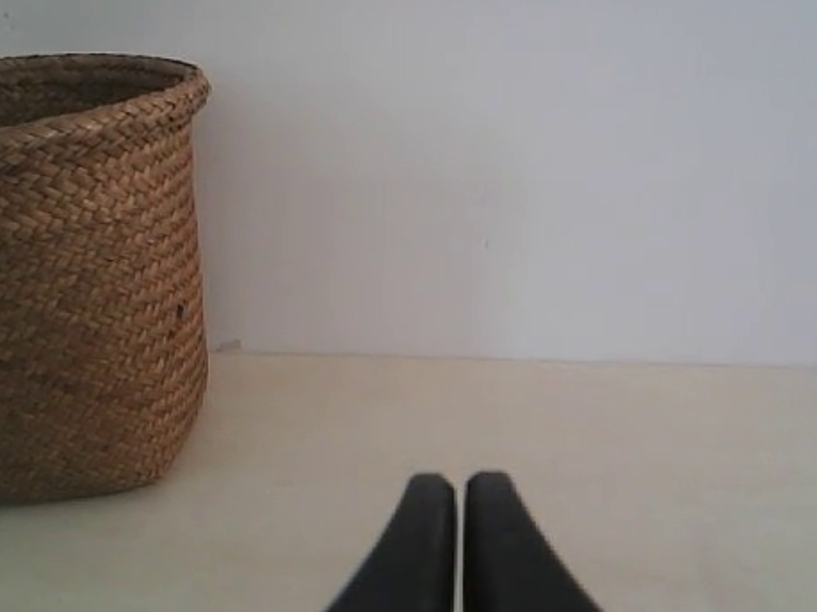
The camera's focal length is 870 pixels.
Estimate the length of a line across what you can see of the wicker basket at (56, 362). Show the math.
True size ≈ 30.3 cm
Opposite edges: (56, 57), (56, 499)
Apparent size = 499 - 57 = 442 px
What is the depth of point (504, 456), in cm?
58.4
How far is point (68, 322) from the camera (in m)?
0.485
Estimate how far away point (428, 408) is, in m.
0.641
